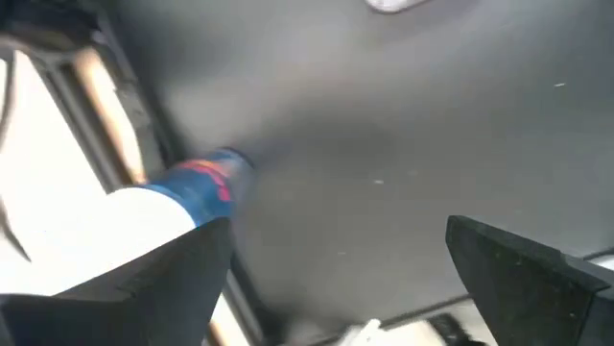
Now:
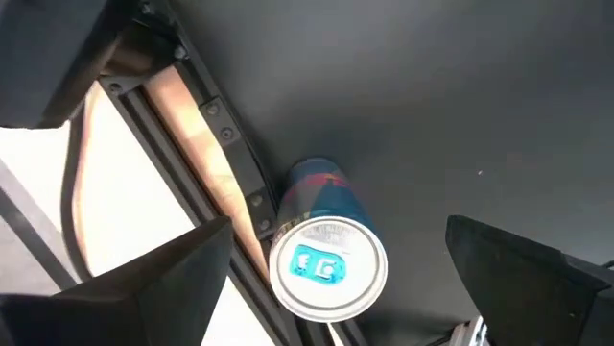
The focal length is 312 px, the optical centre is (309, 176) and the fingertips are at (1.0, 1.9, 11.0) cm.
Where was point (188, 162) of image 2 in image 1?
[105, 139]
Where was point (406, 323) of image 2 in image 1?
[305, 315]
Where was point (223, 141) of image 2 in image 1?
[131, 122]
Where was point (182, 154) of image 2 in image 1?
[102, 130]
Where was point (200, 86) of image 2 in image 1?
[116, 69]
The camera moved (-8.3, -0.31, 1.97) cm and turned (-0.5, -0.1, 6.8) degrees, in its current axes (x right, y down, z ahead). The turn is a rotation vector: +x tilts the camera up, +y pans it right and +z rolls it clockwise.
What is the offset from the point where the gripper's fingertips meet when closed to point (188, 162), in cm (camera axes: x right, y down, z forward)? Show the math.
In image 1: (105, 139)
Lens distortion: small
Without the rotation = (105, 139) rotated by (0.5, 0.1, -6.8) degrees = (103, 161)
Parallax in x = 103 - 188 = -85 px
Pixels from centre = 103 - 309 = -206 px
Depth = (focal length × move right - pixels from centre × move ahead) / parallax = (312 × (-8.3) - (-206) × 1.97) / (-85) = (-2589.6 - (-405.82)) / (-85) = -2183.78 / (-85) = 25.7 cm
Right of the camera = (x - centre x) × depth / focal length = (188 - 309) × 25.7 / 312 = -10.0 cm
Down from the camera = (y - centre y) × depth / focal length = (162 - 176) × 25.7 / 312 = -1.2 cm
From the fingertips = (right, down, depth) - fingertips = (-10.0, -1.2, 25.7) - (1.0, 1.9, 11.0) = (-11.0, -3.1, 14.7) cm
Between the fingers? no
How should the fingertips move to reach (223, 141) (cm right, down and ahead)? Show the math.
In image 1: (131, 122)
Lens distortion: small
Without the rotation = (131, 122) rotated by (0.5, 0.1, -6.8) degrees = (126, 141)
Parallax in x = 126 - 223 = -97 px
Pixels from centre = 126 - 309 = -183 px
Depth = (focal length × move right - pixels from centre × move ahead) / parallax = (312 × (-8.3) - (-183) × 1.97) / (-97) = (-2589.6 - (-360.51)) / (-97) = -2229.09 / (-97) = 23.0 cm
Right of the camera = (x - centre x) × depth / focal length = (223 - 309) × 23.0 / 312 = -6.3 cm
Down from the camera = (y - centre y) × depth / focal length = (141 - 176) × 23.0 / 312 = -2.6 cm
From the fingertips = (right, down, depth) - fingertips = (-6.3, -2.6, 23.0) - (1.0, 1.9, 11.0) = (-7.3, -4.5, 12.0) cm
Between the fingers? no
